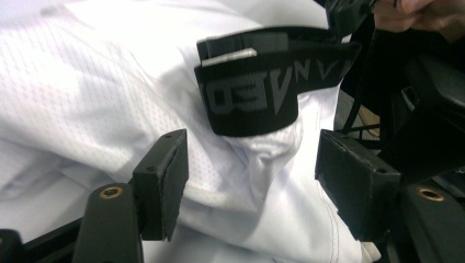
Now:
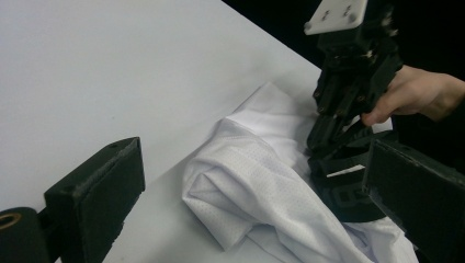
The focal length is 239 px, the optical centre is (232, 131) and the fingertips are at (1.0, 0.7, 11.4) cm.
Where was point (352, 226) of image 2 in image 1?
[232, 142]
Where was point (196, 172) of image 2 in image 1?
out of view
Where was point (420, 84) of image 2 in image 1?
out of view
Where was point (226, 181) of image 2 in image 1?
out of view
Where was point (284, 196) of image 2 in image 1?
[88, 109]
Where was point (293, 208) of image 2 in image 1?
[103, 128]
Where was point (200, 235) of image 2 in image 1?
out of view
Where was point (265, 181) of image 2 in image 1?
[55, 84]
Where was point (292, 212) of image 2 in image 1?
[101, 133]
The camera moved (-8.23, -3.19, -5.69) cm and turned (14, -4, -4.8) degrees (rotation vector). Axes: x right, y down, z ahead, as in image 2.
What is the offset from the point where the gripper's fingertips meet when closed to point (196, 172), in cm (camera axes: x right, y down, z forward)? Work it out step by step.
Same point in image 1: out of view, so can't triangulate
Estimated depth ~ 14.9 cm
Right of the camera = (x - centre x) * depth / focal length = (196 - 232) * 14.9 / 239 = -2.2 cm
Down from the camera = (y - centre y) * depth / focal length = (172 - 131) * 14.9 / 239 = 2.6 cm
From the fingertips = (right, down, depth) - fingertips = (-2.2, 2.6, 14.9) - (1.0, 0.7, 11.4) = (-3.2, 1.9, 3.5) cm
Between the fingers? no
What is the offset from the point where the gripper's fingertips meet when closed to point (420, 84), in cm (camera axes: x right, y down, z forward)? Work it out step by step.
Same point in image 1: out of view, so can't triangulate
Estimated depth ~ 25.6 cm
Right of the camera ~ 20.4 cm
Down from the camera ~ -5.1 cm
From the fingertips = (right, down, depth) - fingertips = (20.4, -5.1, 25.6) - (1.0, 0.7, 11.4) = (19.4, -5.8, 14.2) cm
Between the fingers? no
